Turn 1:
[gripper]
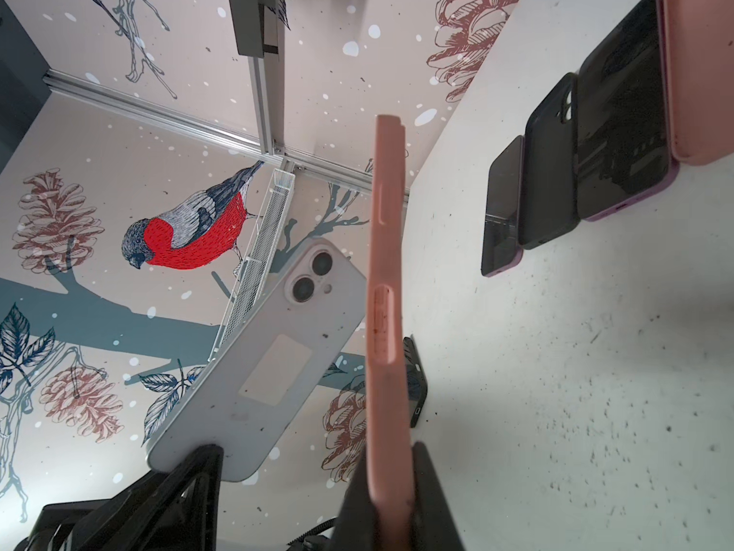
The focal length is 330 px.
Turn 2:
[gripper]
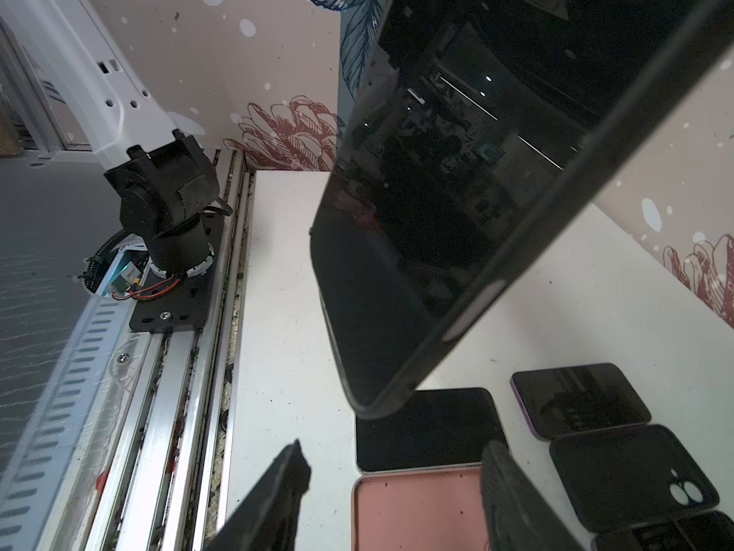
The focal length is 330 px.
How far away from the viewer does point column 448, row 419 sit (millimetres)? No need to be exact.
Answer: around 323 millimetres
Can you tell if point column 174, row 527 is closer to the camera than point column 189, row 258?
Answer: yep
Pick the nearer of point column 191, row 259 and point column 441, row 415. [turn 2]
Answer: point column 441, row 415
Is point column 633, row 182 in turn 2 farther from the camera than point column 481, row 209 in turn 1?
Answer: yep
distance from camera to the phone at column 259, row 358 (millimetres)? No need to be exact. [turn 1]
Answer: around 195 millimetres
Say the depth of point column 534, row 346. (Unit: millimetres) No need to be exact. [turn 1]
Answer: around 269 millimetres
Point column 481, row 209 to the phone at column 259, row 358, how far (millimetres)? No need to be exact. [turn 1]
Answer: around 351 millimetres
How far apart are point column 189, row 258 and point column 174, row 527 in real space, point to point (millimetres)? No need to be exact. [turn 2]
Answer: around 256 millimetres
